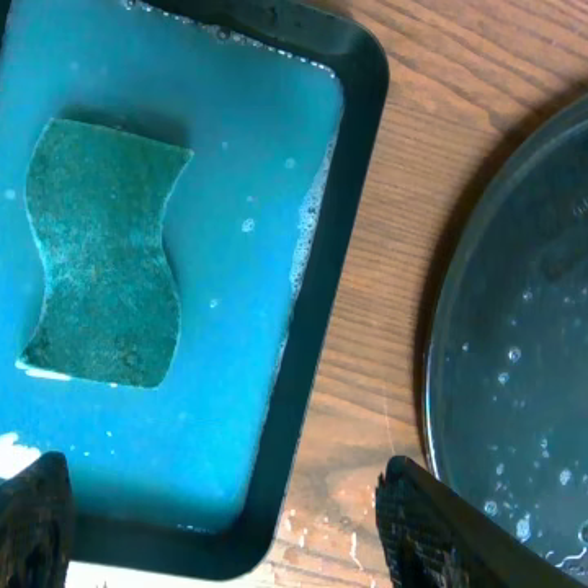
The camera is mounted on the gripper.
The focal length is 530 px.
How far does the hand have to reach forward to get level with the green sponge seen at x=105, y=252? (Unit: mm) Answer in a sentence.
Projected onto the approach axis, the distance from the fingertips to the green sponge seen at x=105, y=252 comes to 157 mm.
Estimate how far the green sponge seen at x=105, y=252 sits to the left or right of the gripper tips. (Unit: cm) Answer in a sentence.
The left-right offset of the green sponge seen at x=105, y=252 with respect to the end effector is 5.5 cm left.
